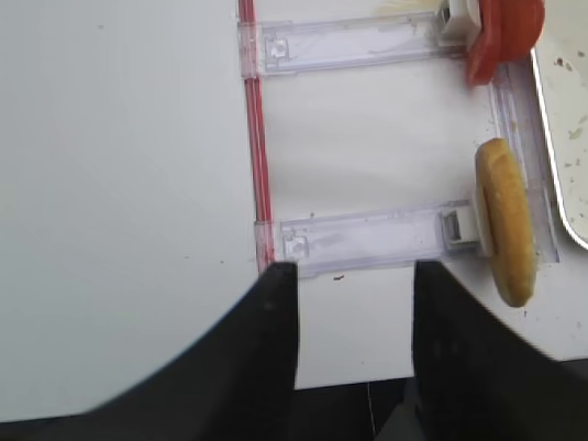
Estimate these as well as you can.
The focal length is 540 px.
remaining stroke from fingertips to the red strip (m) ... 0.21
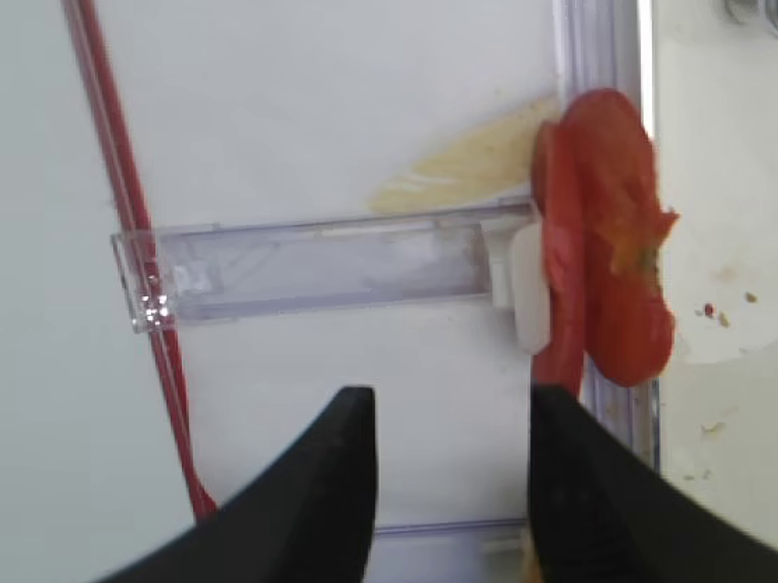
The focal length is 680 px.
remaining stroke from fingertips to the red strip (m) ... 0.15
